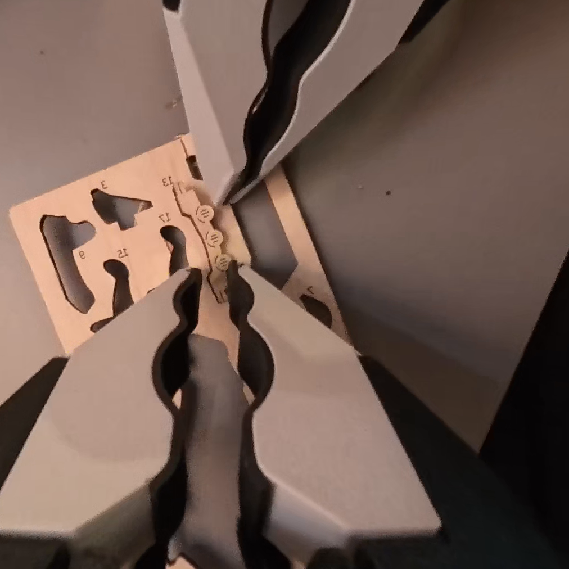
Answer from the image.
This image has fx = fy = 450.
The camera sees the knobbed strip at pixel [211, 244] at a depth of 152 mm.
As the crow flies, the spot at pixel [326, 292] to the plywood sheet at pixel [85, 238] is 86 mm.
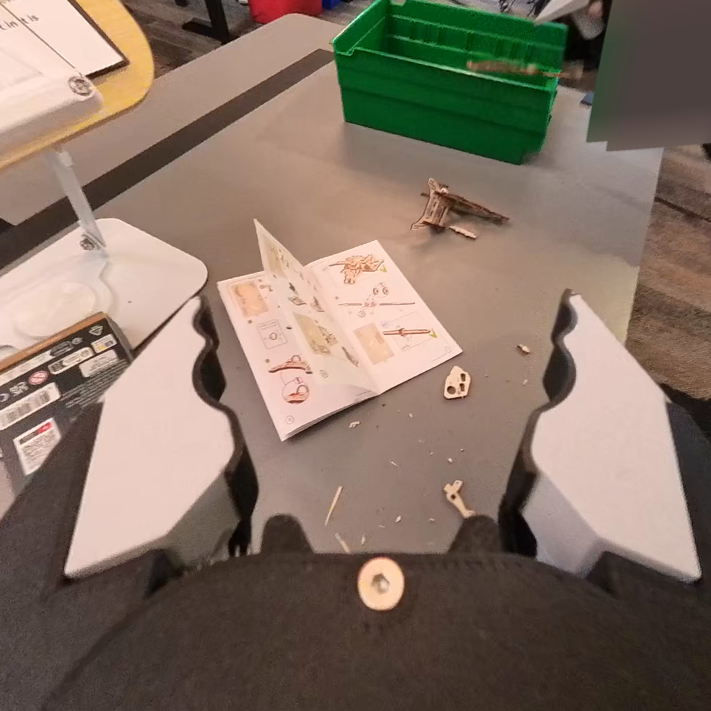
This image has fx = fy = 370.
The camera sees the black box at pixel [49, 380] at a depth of 302 mm.
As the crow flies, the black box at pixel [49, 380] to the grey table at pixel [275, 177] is 323 mm.
